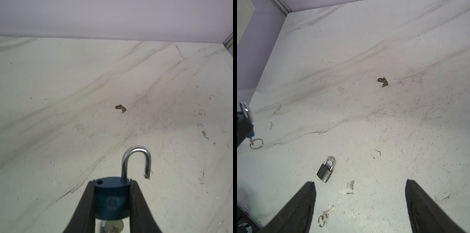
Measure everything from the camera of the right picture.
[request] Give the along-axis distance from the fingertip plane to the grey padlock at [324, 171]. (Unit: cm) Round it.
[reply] 16
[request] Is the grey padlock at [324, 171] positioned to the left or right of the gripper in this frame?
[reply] left
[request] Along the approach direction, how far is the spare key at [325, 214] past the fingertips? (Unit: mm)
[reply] 110
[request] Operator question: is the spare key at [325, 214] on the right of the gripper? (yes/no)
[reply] no
